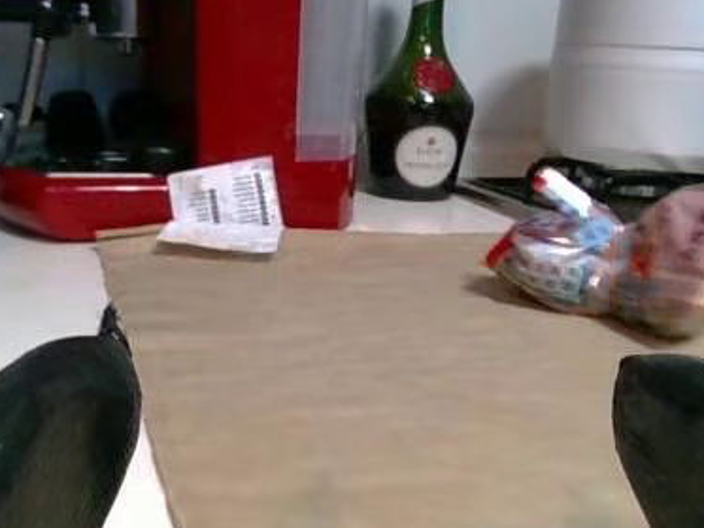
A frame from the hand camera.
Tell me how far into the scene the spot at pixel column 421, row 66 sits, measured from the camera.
26.3 inches
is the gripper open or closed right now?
it's open
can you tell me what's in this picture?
a gripper's two dark fingers are spread over a tan surface on a counter, with a crumpled plastic package on the right, a printed slip of paper on the left, and a red machine and a dark green bottle behind.
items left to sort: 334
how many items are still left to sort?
there are 334 items left to sort.
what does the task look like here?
maybe picking up or moving items on the counter
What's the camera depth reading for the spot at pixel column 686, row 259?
13.8 inches
